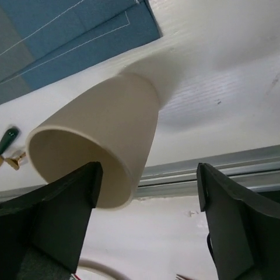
Prompt: I'd like the distance from the camera to the metal rail at x=246, y=169.
1. 24.7 cm
2. 47.8 cm
Response: 1

Prompt: Are my finger tips less than 7 cm off from the cream cup at x=100, y=140?
1. Yes
2. No
Response: 1

Prompt: Lateral shift needed to align the end effector with the metal rail at x=246, y=169?
1. 10.1 cm to the left
2. 10.1 cm to the right
Response: 2

